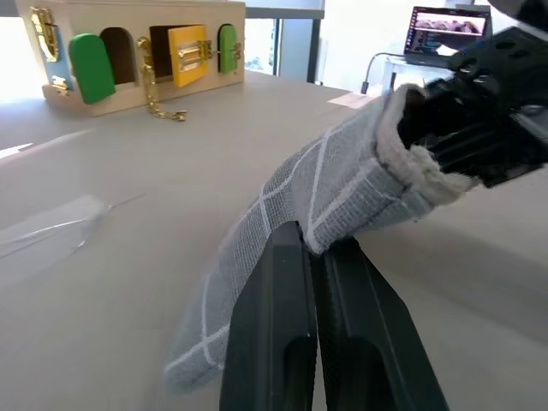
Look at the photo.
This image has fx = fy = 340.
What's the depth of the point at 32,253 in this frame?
19.2 cm.
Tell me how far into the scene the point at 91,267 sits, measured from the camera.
18.5 cm.
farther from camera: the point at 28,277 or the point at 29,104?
The point at 29,104.
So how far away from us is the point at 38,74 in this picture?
45.4 cm.
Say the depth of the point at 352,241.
7.6 cm.
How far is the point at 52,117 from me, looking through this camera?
39.9 cm.
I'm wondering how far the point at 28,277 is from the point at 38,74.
39.9 cm.
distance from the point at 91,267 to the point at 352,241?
16.2 cm.
